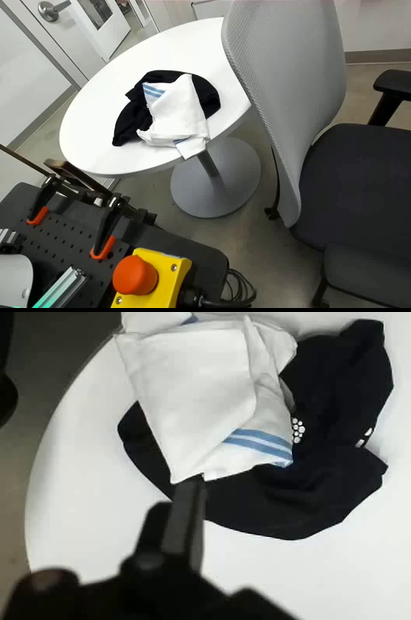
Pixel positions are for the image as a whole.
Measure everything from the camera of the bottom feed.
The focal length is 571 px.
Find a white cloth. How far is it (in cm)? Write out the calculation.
Pixel: (194, 389)
Endpoints: (130, 391), (291, 359)
Apparent size = sqrt((291 - 130)^2 + (391 - 359)^2) = 164 px
True size ≈ 20.8 cm
Depth = focal length * true size / apparent size = 571 * 20.8 / 164 = 72.4 cm
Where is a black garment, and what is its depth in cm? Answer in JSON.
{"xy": [287, 501], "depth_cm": 79.8}
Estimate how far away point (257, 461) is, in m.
0.70
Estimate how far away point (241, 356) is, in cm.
69.7
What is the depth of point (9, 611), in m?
0.10
